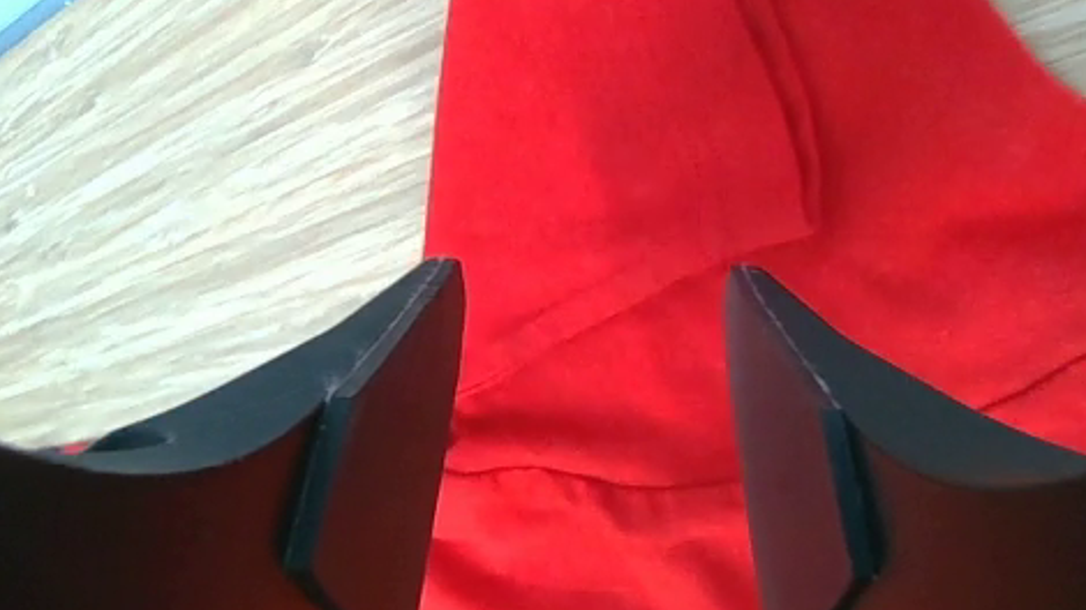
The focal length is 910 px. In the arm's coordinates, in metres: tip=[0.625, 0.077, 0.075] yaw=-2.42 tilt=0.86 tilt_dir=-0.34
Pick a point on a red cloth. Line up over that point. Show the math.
Red cloth: pixel (722, 61)
Where the gripper would land: (698, 235)
Error right in the image ≈ 0.004 m
Error up in the image ≈ 0.036 m
Image right, in the arm's axes = (cos(yaw), sin(yaw)) = (cos(-2.42), sin(-2.42)) = (-0.751, -0.661)
Image up, in the arm's axes = (-sin(yaw), cos(yaw)) = (0.661, -0.751)
Move = error right × image right + error up × image up = 0.004 × (-0.751, -0.661) + 0.036 × (0.661, -0.751) = (0.021, -0.030) m
Target = tip + move = (0.625, 0.077) + (0.021, -0.030) = (0.646, 0.047) m
Distance to move = √(0.021² + (-0.030)²) = 0.037 m
Lined up before the move (within 0.02 m)? 0.037 ≥ 0.02, so no
